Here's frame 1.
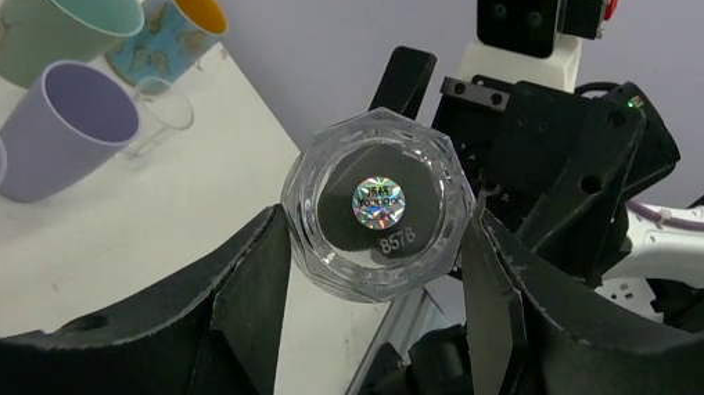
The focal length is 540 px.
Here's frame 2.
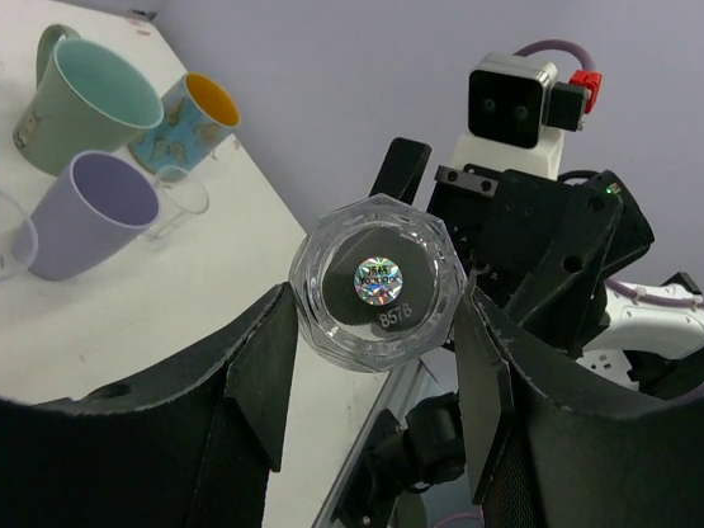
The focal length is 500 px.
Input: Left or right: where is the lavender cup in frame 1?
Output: left
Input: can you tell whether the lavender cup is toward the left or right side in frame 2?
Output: left
